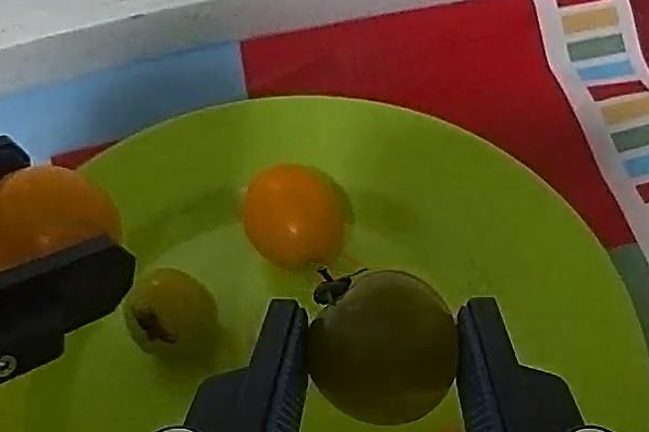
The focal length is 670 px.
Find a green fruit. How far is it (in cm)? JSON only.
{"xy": [382, 347], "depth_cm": 10.8}
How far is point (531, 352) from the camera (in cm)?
18.7
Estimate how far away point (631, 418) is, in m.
0.164
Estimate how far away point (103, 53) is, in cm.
26.7
